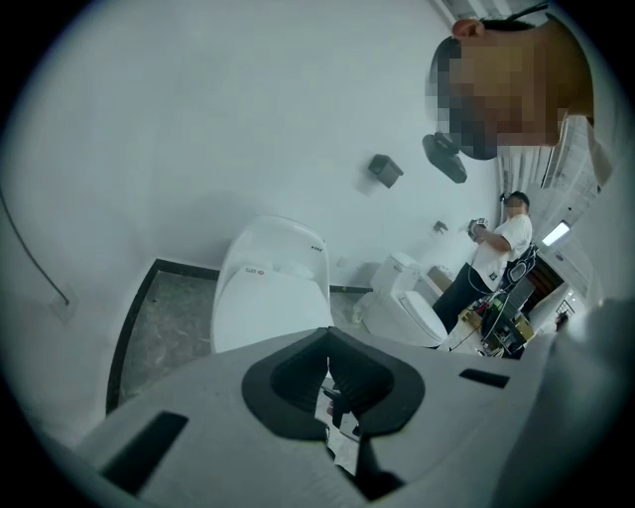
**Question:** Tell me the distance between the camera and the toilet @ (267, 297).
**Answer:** approx. 44.1 centimeters

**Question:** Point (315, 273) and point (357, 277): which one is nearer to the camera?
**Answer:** point (315, 273)

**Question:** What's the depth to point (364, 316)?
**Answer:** approx. 122.0 centimeters

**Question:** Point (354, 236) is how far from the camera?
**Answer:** approx. 107.2 centimeters

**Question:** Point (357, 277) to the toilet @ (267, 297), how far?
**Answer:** approx. 108.1 centimeters

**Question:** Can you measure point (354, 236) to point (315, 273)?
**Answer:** approx. 55.4 centimeters

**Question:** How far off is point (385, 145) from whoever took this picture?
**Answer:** approx. 73.0 centimeters

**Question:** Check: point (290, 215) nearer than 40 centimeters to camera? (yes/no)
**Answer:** no

